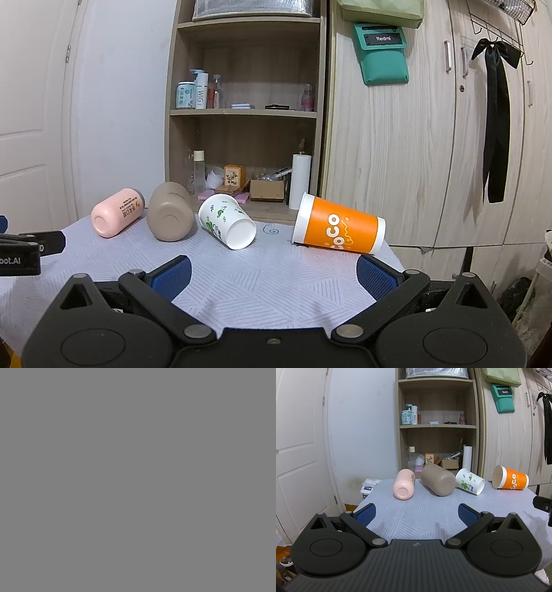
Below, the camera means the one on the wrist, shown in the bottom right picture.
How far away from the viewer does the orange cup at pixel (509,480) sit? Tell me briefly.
It's about 13.5 inches away.
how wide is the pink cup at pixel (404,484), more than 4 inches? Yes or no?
No.
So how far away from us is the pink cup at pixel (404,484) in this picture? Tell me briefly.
I'd say 13.2 inches.
